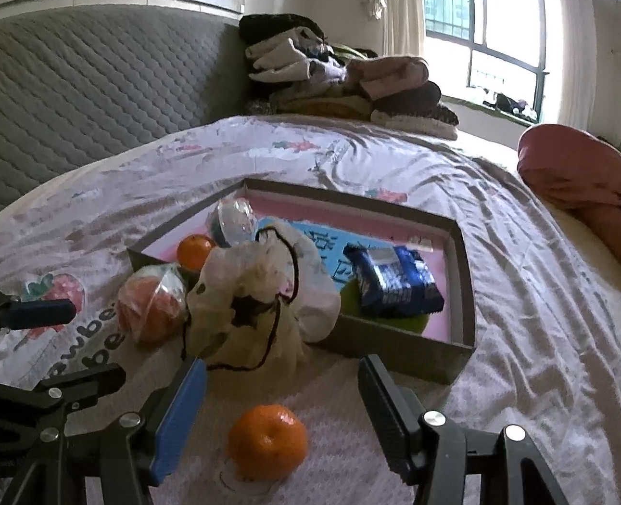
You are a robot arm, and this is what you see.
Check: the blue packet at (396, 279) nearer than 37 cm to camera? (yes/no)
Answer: yes
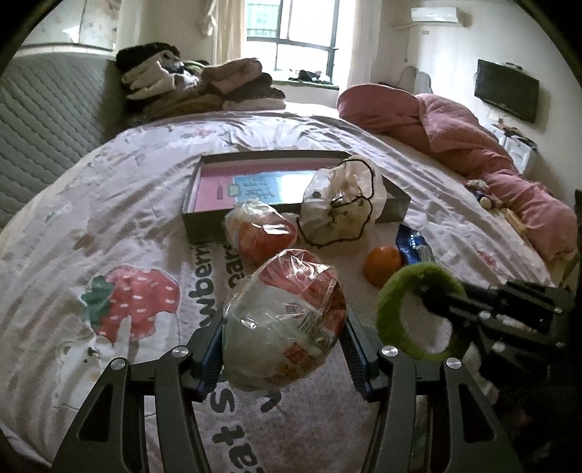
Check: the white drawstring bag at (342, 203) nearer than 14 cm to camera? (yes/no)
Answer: no
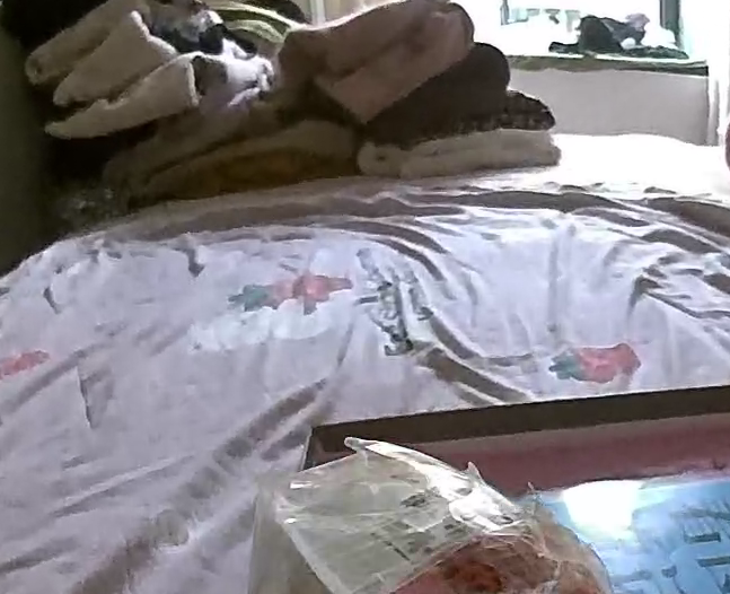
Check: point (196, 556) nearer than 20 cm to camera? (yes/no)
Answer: no
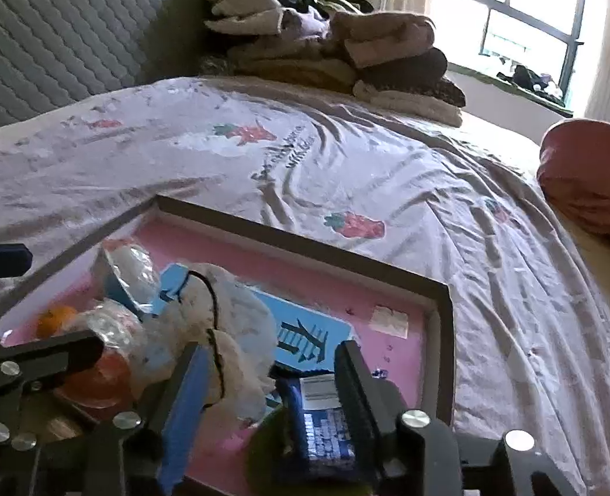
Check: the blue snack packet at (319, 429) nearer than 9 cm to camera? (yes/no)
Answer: no
